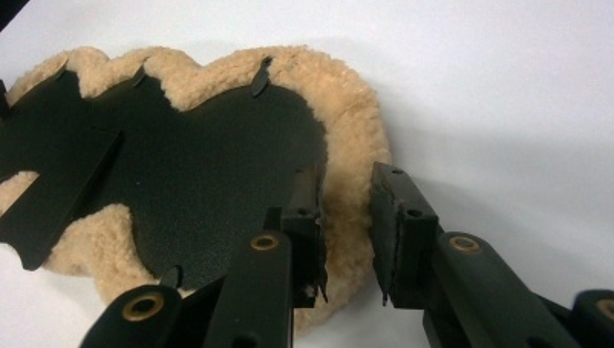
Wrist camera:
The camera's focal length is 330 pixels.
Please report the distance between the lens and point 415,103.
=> Approximately 143 millimetres.
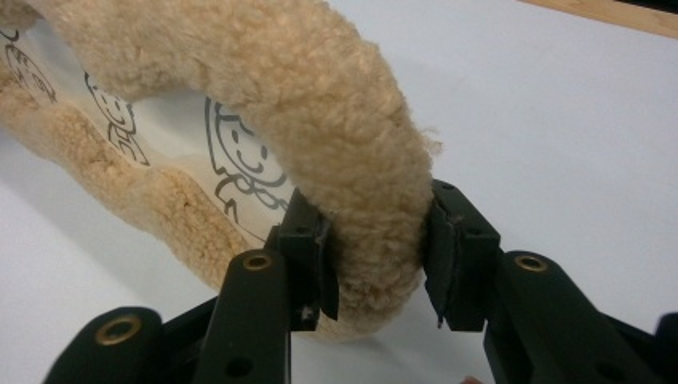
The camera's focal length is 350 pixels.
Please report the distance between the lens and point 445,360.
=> Approximately 147 millimetres.
